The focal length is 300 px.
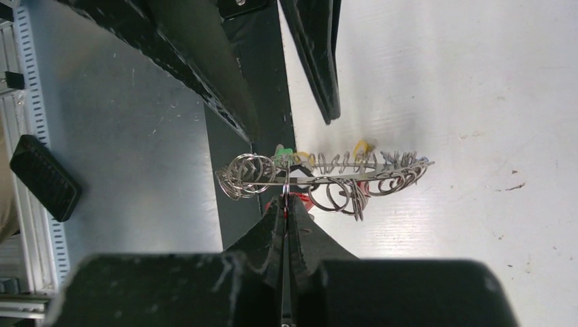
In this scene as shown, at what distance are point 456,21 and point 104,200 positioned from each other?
561mm

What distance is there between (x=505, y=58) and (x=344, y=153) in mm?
190

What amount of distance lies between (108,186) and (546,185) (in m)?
0.59

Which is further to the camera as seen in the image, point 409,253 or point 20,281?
point 20,281

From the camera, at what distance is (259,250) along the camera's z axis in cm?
8.0

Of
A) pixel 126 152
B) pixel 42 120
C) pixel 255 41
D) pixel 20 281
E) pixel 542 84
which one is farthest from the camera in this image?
pixel 20 281

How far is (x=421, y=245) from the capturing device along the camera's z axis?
33.7 centimetres

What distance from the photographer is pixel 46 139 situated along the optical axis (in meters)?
0.53

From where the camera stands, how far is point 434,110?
322 millimetres

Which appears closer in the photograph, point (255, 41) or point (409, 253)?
point (409, 253)

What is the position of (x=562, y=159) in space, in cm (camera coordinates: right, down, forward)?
(27.1, -0.7, 28.9)

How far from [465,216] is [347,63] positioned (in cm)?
21.8

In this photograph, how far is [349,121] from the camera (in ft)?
1.16

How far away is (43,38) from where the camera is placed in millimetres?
507

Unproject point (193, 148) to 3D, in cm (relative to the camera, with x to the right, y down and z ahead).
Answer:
(-13.8, -2.6, 42.5)

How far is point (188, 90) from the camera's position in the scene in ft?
1.38

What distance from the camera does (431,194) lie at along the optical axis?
329 mm

